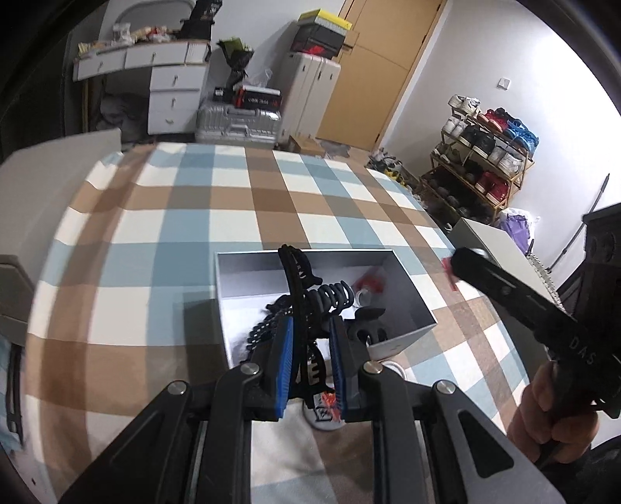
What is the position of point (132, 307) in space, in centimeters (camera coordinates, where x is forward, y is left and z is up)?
(17.4, 16.6, -3.9)

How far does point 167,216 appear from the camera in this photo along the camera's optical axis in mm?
262

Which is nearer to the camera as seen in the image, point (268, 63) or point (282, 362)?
point (282, 362)

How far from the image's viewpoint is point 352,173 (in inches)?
20.81

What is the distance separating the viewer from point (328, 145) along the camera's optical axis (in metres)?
1.969

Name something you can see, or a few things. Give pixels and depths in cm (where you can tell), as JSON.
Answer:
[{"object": "black spiral hair tie", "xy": [334, 296]}, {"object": "shoe rack", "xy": [481, 163], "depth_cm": 116.9}, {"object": "bench", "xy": [163, 217], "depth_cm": 25.8}]

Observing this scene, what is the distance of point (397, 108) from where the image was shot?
1.884 metres

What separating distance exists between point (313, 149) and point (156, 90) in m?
1.066

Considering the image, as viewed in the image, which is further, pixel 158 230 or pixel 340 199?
pixel 340 199

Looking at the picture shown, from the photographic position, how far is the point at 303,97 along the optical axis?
1228 millimetres

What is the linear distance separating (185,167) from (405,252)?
1.319 feet

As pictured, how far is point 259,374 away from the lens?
7.5 cm

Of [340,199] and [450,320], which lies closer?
[450,320]

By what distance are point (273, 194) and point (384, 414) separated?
1.161 feet

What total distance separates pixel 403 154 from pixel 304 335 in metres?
2.374

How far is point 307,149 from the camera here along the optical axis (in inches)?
50.13

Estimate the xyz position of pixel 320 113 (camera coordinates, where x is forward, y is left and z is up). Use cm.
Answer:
(136.2, -6.5, 100.8)

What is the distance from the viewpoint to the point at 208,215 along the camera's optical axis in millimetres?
286
